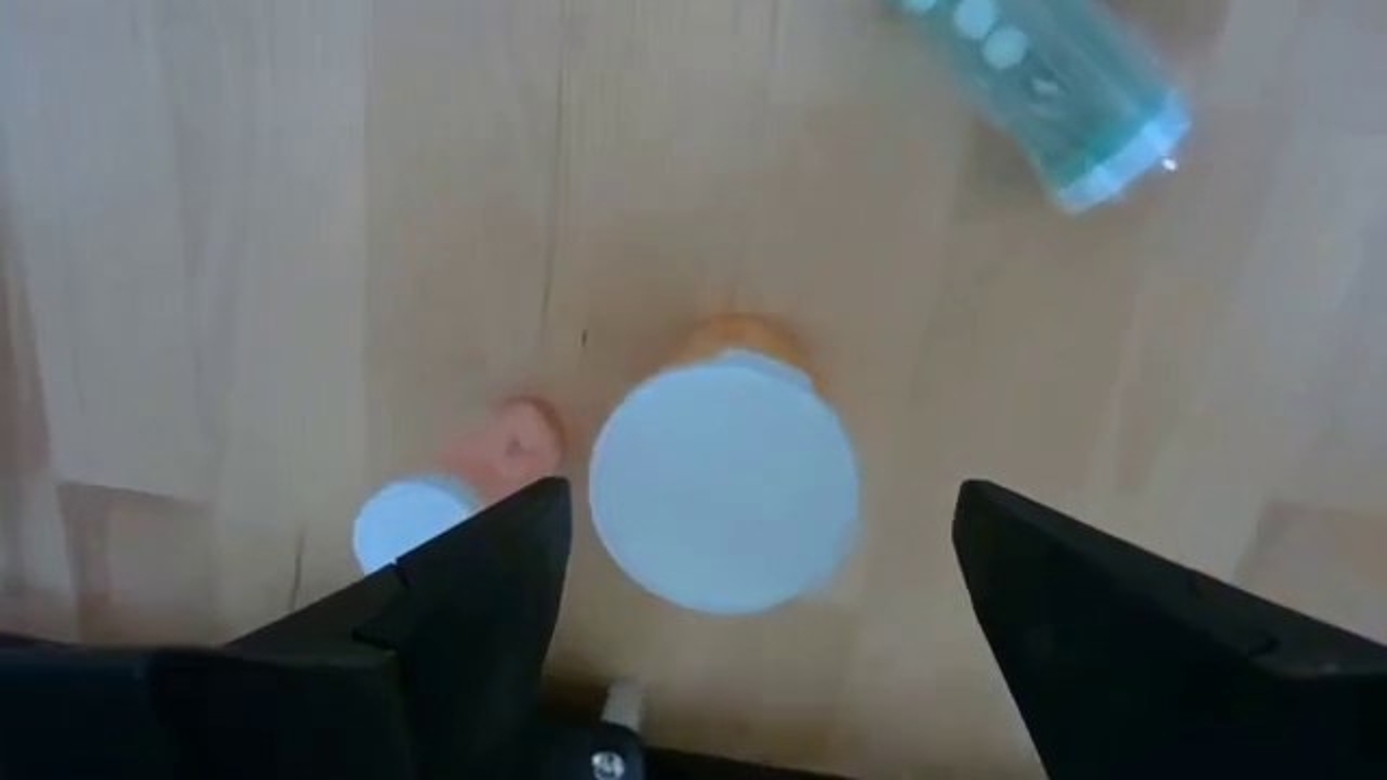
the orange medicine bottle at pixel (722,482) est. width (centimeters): 4.6
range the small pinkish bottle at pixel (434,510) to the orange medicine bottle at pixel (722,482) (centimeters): 5.3
